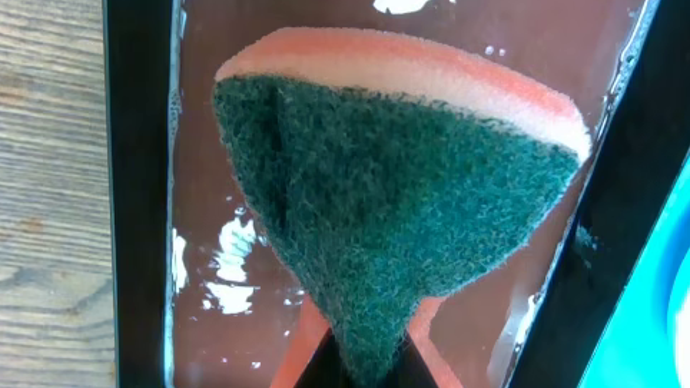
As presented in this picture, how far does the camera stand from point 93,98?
7.21 inches

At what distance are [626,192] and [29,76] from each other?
239mm

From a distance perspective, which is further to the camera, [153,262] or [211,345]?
[211,345]

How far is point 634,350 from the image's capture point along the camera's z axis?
0.755 ft

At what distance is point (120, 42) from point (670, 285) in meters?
0.25

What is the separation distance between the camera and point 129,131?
6.27 inches

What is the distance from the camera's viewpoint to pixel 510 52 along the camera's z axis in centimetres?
17.2

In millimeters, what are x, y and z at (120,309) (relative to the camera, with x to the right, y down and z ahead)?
(-84, 43, 178)

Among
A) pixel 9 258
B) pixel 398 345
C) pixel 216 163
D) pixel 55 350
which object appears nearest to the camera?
pixel 398 345

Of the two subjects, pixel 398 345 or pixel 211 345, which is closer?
pixel 398 345

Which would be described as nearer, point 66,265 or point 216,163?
point 216,163

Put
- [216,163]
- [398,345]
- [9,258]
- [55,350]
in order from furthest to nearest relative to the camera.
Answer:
[55,350], [9,258], [216,163], [398,345]

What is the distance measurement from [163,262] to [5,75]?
9.4cm

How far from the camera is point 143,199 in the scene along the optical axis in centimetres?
17.8

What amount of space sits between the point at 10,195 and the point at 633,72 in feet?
0.85

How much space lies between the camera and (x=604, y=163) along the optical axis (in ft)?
0.62

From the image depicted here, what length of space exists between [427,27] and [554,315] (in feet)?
0.47

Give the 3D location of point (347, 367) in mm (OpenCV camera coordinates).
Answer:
(0, 28, 76)

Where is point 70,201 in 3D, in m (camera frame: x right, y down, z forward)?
(-0.116, 0.003, 0.201)

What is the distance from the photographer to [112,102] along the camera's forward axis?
0.482ft

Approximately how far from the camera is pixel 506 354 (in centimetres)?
23.1

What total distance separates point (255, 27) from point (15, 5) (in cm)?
8.6

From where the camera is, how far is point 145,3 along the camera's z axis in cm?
15.1
